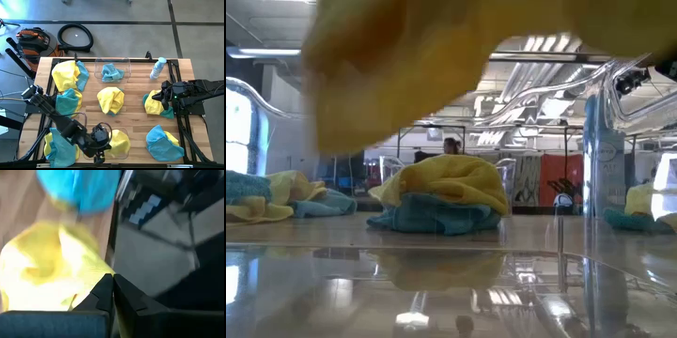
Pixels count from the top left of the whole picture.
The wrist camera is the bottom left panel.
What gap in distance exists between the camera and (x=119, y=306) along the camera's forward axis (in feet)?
0.276

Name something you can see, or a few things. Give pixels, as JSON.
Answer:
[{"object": "yellow cloth", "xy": [43, 270]}]

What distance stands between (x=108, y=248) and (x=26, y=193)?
236 millimetres

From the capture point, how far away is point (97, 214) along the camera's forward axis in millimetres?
409

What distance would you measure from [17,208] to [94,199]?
176mm

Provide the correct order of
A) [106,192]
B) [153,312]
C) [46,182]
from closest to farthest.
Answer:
[153,312]
[46,182]
[106,192]

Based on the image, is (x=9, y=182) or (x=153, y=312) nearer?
(x=153, y=312)

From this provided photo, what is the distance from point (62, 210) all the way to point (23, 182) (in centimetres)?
11.1

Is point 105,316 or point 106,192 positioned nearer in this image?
point 105,316

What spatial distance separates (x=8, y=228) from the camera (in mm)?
292

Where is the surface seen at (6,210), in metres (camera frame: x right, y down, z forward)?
(-0.224, -0.093, 0.302)

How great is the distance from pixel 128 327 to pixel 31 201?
0.365 metres

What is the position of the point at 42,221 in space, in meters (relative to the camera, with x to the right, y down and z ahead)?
(-0.158, -0.074, 0.331)

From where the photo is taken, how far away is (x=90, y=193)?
1.178ft

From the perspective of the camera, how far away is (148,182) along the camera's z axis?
0.557 metres

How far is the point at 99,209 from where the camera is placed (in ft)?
1.350

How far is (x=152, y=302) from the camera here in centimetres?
6.7

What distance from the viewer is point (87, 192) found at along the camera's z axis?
0.353m
